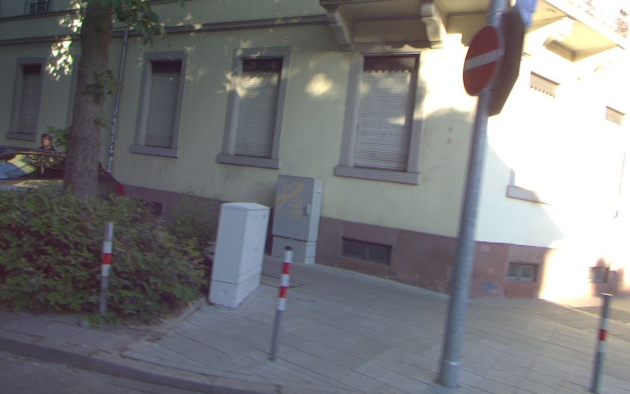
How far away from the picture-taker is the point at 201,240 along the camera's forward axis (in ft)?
20.9

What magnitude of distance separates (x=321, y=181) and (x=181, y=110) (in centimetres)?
383

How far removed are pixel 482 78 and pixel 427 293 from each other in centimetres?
433

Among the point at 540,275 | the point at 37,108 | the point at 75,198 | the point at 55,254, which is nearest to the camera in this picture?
the point at 55,254

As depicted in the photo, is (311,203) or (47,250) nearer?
(47,250)

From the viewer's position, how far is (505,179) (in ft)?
27.5

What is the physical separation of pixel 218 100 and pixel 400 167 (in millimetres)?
4145

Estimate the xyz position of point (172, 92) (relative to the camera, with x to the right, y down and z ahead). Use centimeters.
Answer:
(-320, -226, 1154)

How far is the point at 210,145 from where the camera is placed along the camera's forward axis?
10681 mm

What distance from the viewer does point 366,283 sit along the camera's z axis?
8.10 meters

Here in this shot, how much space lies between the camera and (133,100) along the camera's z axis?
471 inches

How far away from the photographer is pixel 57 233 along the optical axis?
16.4ft

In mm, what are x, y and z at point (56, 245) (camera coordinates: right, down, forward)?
(-2550, 462, 5049)

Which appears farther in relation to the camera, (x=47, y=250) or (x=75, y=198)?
(x=75, y=198)

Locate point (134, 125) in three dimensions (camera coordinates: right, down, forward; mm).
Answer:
(-4196, -1603, 11915)

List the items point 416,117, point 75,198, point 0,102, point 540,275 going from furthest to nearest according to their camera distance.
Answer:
point 0,102 > point 540,275 > point 416,117 > point 75,198

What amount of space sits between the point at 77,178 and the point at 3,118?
1112cm

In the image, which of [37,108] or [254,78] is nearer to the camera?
[254,78]

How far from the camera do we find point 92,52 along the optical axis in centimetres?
588

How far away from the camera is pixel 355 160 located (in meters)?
9.14

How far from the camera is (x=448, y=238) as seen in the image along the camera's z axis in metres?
8.03

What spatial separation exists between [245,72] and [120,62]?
12.4ft

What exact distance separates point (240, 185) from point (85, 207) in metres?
4.74
